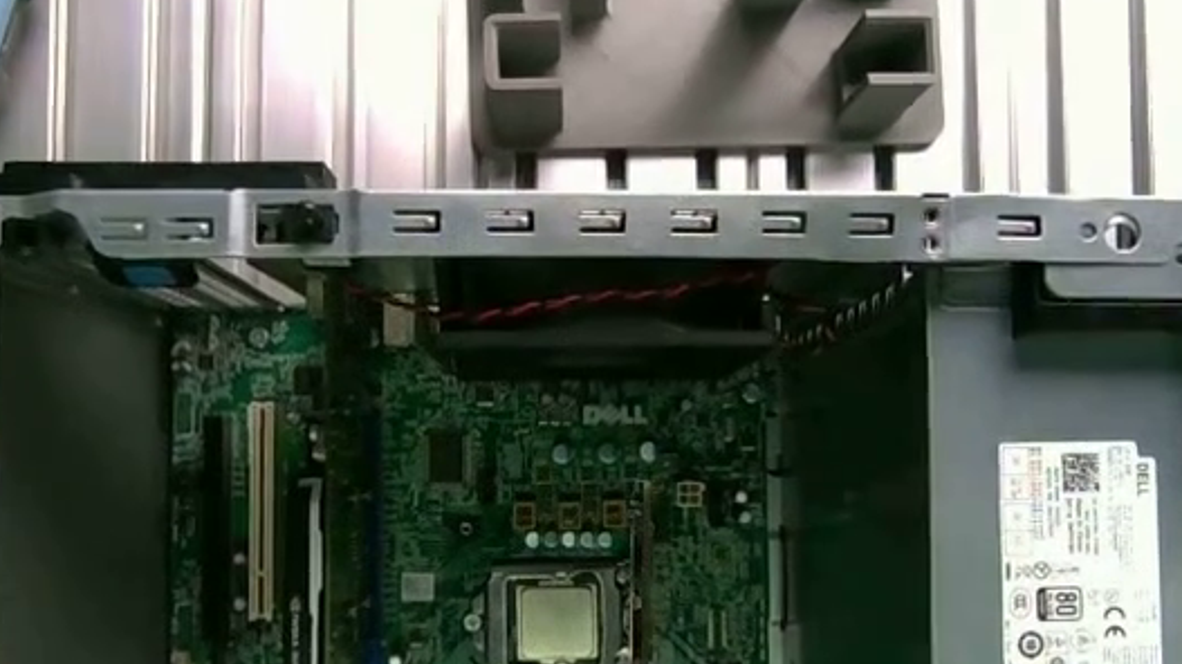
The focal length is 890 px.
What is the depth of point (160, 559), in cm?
35.5
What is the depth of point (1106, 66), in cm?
39.6
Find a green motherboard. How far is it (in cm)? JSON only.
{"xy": [402, 546], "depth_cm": 36.4}
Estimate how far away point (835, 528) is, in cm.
30.9
